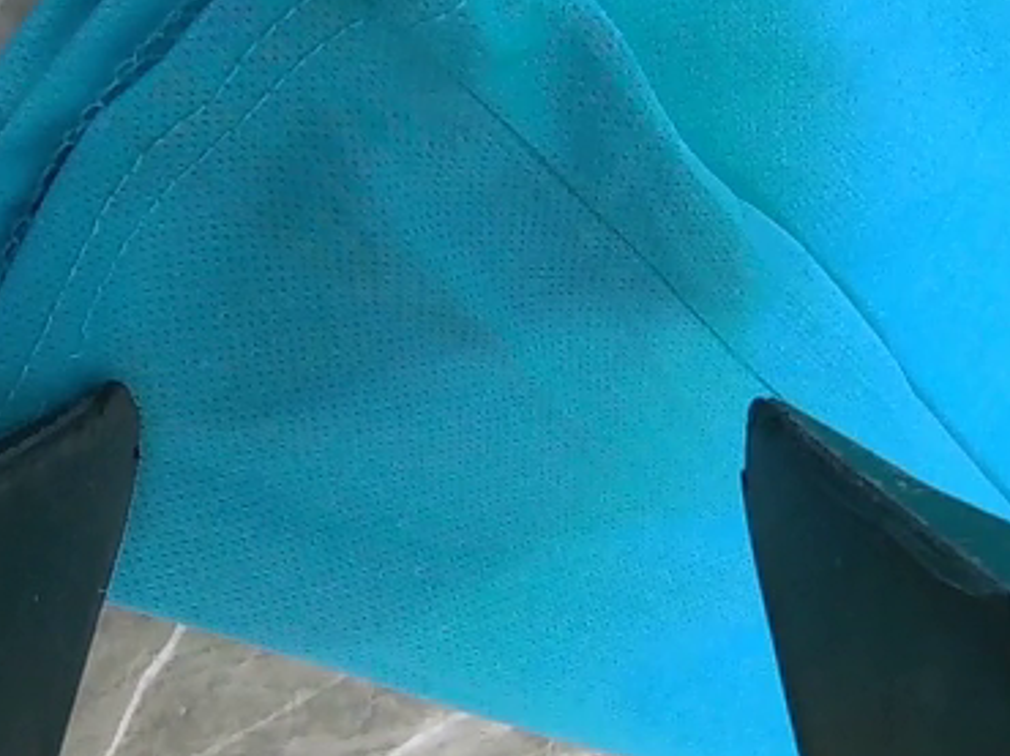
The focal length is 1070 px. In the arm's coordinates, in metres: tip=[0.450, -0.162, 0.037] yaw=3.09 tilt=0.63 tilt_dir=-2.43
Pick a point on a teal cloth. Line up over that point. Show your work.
Teal cloth: pixel (593, 39)
Where the gripper would land: (383, 358)
Error right in the picture ≈ 0.034 m
Error up in the picture ≈ 0.047 m
Picture right, in the arm's axes = (cos(yaw), sin(yaw)) = (cos(3.09), sin(3.09)) = (-0.999, 0.052)
Picture up, in the arm's axes = (-sin(yaw), cos(yaw)) = (-0.052, -0.999)
Move = error right × picture right + error up × picture up = 0.034 × (-0.999, 0.052) + 0.047 × (-0.052, -0.999) = (-0.036, -0.045) m
New position = tip + move = (0.450, -0.162) + (-0.036, -0.045) = (0.414, -0.207) m
Length of the move = √((-0.036)² + (-0.045)²) = 0.058 m
Lined up before the move (within 0.02 m)? 0.058 ≥ 0.02, so no
